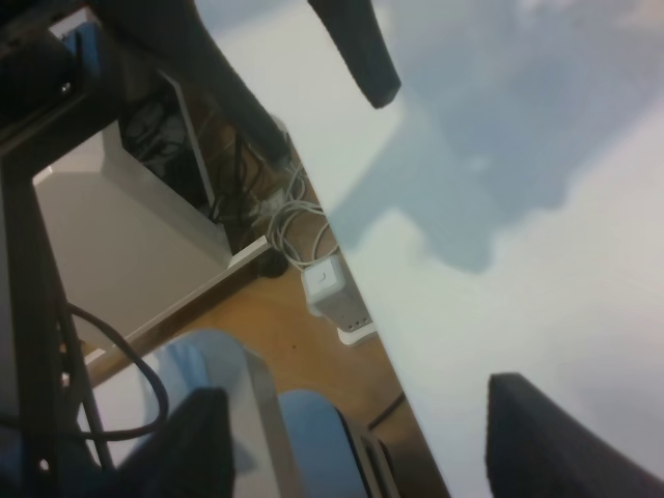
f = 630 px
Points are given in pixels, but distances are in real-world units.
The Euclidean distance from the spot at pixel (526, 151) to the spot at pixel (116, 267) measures 1092 millimeters.
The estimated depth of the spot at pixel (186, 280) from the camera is 1328 millimeters.
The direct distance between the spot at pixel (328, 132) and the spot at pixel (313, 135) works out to 9 millimeters.
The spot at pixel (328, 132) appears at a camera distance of 343 millimeters.
